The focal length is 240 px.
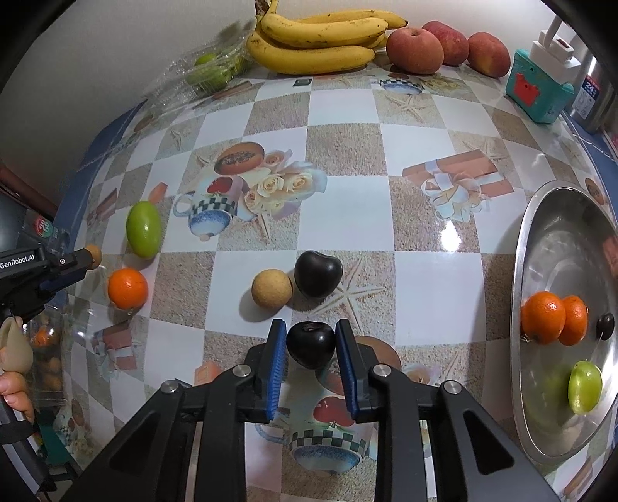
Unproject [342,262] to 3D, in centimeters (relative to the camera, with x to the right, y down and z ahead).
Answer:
(2.3, -0.2, 15.3)

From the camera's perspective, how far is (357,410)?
64mm

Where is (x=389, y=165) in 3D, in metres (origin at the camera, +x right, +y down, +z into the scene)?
(0.063, -0.078, 0.165)

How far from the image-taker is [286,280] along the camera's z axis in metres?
0.139

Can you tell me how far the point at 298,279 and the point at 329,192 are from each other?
0.072 meters

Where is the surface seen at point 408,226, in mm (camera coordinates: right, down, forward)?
(68, -27, 150)

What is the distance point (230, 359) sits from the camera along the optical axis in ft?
0.485

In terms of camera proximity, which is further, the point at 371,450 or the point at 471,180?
the point at 471,180

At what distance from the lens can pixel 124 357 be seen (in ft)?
0.541

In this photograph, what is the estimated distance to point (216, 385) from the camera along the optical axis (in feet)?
0.222

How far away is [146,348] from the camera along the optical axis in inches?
6.41

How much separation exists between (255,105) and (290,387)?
10.81 inches

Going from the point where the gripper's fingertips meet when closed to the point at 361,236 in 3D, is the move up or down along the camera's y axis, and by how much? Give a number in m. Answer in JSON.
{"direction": "up", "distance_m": 0.056}

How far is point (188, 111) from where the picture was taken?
0.251 m

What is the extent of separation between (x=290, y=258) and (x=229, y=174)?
10.2 centimetres

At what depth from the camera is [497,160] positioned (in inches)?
5.76

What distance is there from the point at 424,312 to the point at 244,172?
0.588 feet

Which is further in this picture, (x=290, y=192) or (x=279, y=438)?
(x=290, y=192)

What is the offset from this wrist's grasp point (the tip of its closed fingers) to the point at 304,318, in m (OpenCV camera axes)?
(-0.003, -0.003, 0.018)

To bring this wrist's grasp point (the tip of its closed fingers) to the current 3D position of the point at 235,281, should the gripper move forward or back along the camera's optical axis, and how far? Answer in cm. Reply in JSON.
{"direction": "forward", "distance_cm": 3.4}

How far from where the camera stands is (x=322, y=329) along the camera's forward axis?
11.8cm

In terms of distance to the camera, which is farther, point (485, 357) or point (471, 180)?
point (471, 180)

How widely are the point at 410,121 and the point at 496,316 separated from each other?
0.584ft

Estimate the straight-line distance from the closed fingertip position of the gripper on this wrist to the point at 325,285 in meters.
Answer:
0.027

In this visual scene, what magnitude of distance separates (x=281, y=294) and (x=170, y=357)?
0.367 ft
